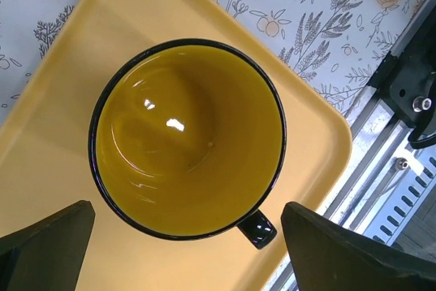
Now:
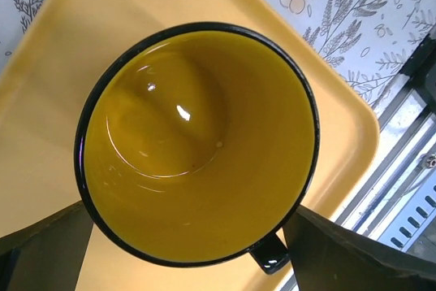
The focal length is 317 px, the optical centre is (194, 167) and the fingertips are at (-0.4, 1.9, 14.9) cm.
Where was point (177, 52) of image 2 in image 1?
[168, 67]
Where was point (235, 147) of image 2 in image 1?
[221, 149]
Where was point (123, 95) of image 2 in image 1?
[124, 107]
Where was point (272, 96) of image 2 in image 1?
[247, 102]
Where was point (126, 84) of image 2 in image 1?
[125, 96]
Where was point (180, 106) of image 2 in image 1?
[173, 116]
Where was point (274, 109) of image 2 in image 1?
[250, 113]
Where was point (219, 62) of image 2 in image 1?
[203, 76]
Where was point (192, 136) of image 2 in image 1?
[185, 142]
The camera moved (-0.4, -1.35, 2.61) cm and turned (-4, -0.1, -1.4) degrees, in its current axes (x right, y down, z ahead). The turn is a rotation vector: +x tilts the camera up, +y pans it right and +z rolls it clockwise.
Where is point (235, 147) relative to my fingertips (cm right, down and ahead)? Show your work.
Match in image 1: (221, 149)
Lens distortion: small
Without the rotation = (221, 149) rotated by (4, 0.1, 1.4) degrees = (222, 127)
Parallax in y = 127 − 147 = -20 px
Pixels from centre = 127 − 167 = -40 px
Depth = (focal length × move down − pixels from centre × move ahead) ÷ parallax = (317 × (-1.35) − (-40) × 2.61) ÷ (-20) = (-427.95 − (-104.4)) ÷ (-20) = -323.55 ÷ (-20) = 16.2 cm
Right of the camera = (x − centre x) × depth ÷ focal length = (235 − 194) × 16.2 ÷ 317 = 2.1 cm
Down from the camera = (y − centre y) × depth ÷ focal length = (147 − 167) × 16.2 ÷ 317 = -1.0 cm
Offset = (right, down, depth) − fingertips = (2.1, -1.0, 16.2) − (-0.4, 1.9, 14.9) = (2.5, -2.9, 1.3) cm
Between the fingers? no
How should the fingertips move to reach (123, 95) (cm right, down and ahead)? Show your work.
Match in image 1: (124, 107)
Lens distortion: small
Without the rotation = (124, 107) rotated by (4, 0.1, 1.4) degrees = (125, 82)
Parallax in y = 82 − 95 = -13 px
Pixels from centre = 82 − 167 = -85 px
Depth = (focal length × move down − pixels from centre × move ahead) ÷ parallax = (317 × (-1.35) − (-85) × 2.61) ÷ (-13) = (-427.95 − (-221.85)) ÷ (-13) = -206.1 ÷ (-13) = 15.9 cm
Right of the camera = (x − centre x) × depth ÷ focal length = (123 − 194) × 15.9 ÷ 317 = -3.6 cm
Down from the camera = (y − centre y) × depth ÷ focal length = (95 − 167) × 15.9 ÷ 317 = -3.6 cm
Offset = (right, down, depth) − fingertips = (-3.6, -3.6, 15.9) − (-0.4, 1.9, 14.9) = (-3.2, -5.5, 1.0) cm
Between the fingers? no
